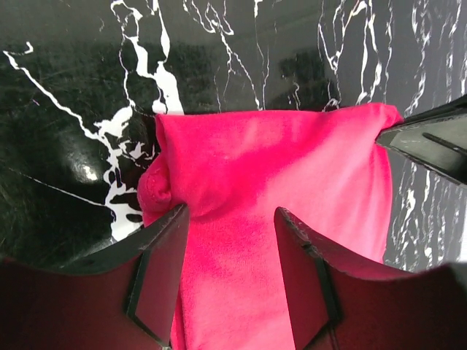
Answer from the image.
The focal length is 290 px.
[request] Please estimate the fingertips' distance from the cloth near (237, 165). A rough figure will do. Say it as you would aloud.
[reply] Three centimetres
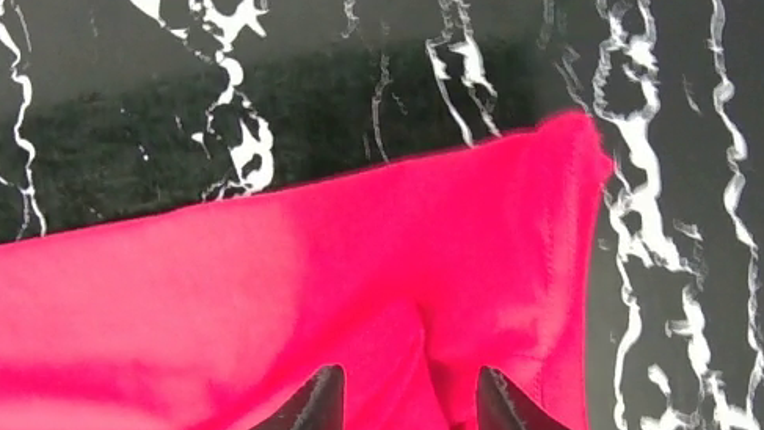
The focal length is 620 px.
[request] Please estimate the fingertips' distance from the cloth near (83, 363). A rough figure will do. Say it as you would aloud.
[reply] Sixteen centimetres
